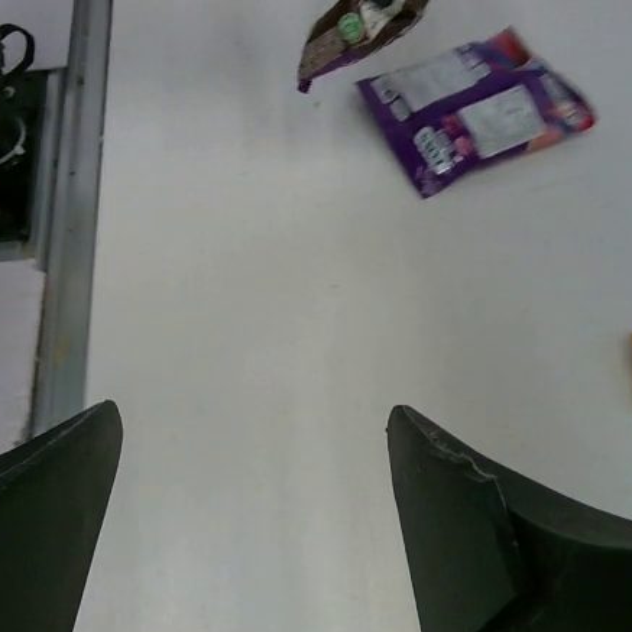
The width of the purple candy pack at (469, 109) is sixteen centimetres.
From the lens, the purple candy pack at (469, 109) is about forty-nine centimetres away.
